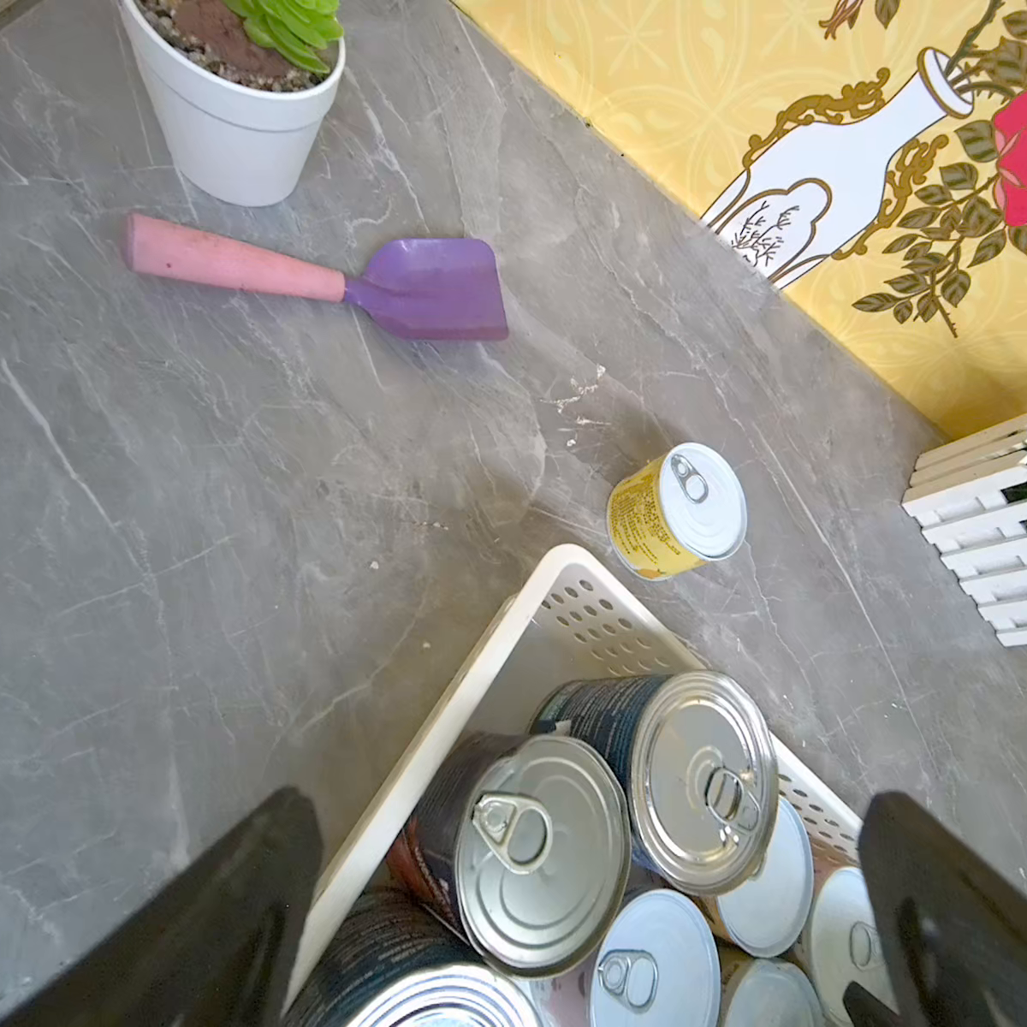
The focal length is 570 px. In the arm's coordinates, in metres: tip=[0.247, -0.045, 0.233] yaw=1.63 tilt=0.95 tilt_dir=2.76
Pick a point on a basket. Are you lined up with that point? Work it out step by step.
Basket: pixel (572, 629)
Where the gripper would land if lowered vertically: (339, 760)
Error right in the picture: about 0.118 m
Error up in the picture: about 0.064 m
Picture right, in the arm's axes = (cos(yaw), sin(yaw)) = (cos(1.63), sin(1.63)) = (-0.059, 0.998)
Picture up, in the arm's axes = (-sin(yaw), cos(yaw)) = (-0.998, -0.059)
Move = error right * picture right + error up * picture up = 0.118 * (-0.059, 0.998) + 0.064 * (-0.998, -0.059) = (-0.071, 0.114) m
New position = tip + move = (0.247, -0.045) + (-0.071, 0.114) = (0.176, 0.069) m
Length of the move = sqrt((-0.071)^2 + 0.114^2) = 0.134 m
Lined up (within 0.02 m)? 0.134 >= 0.02, so no
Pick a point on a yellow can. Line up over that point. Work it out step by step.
Yellow can: pixel (675, 515)
Where the gripper would land if lowered vertically: (339, 760)
Error right in the picture: about 0.171 m
Error up in the picture: about 0.129 m
Picture right, in the arm's axes = (cos(yaw), sin(yaw)) = (cos(1.63), sin(1.63)) = (-0.059, 0.998)
Picture up, in the arm's axes = (-sin(yaw), cos(yaw)) = (-0.998, -0.059)
Move = error right * picture right + error up * picture up = 0.171 * (-0.059, 0.998) + 0.129 * (-0.998, -0.059) = (-0.139, 0.163) m
New position = tip + move = (0.247, -0.045) + (-0.139, 0.163) = (0.108, 0.118) m
Length of the move = sqrt((-0.139)^2 + 0.163^2) = 0.214 m
Lined up before the move (within 0.02 m)? 0.214 >= 0.02, so no
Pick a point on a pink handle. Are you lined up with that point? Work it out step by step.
Pink handle: pixel (168, 251)
Where the gripper would land if lowered vertically: (339, 760)
Error right in the picture: about -0.112 m
Error up in the picture: about 0.217 m
Picture right, in the arm's axes = (cos(yaw), sin(yaw)) = (cos(1.63), sin(1.63)) = (-0.059, 0.998)
Picture up, in the arm's axes = (-sin(yaw), cos(yaw)) = (-0.998, -0.059)
Move = error right * picture right + error up * picture up = -0.112 * (-0.059, 0.998) + 0.217 * (-0.998, -0.059) = (-0.210, -0.125) m
New position = tip + move = (0.247, -0.045) + (-0.210, -0.125) = (0.037, -0.170) m
Length of the move = sqrt((-0.210)^2 + (-0.125)^2) = 0.244 m
Lined up (within 0.02 m)? 0.244 >= 0.02, so no
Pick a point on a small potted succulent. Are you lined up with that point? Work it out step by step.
Small potted succulent: pixel (236, 62)
Where the gripper would land if lowered vertically: (339, 760)
Error right in the picture: about -0.098 m
Error up in the picture: about 0.288 m
Picture right, in the arm's axes = (cos(yaw), sin(yaw)) = (cos(1.63), sin(1.63)) = (-0.059, 0.998)
Picture up, in the arm's axes = (-sin(yaw), cos(yaw)) = (-0.998, -0.059)
Move = error right * picture right + error up * picture up = -0.098 * (-0.059, 0.998) + 0.288 * (-0.998, -0.059) = (-0.282, -0.115) m
New position = tip + move = (0.247, -0.045) + (-0.282, -0.115) = (-0.035, -0.160) m
Length of the move = sqrt((-0.282)^2 + (-0.115)^2) = 0.305 m
Lined up (within 0.02 m)? 0.305 >= 0.02, so no
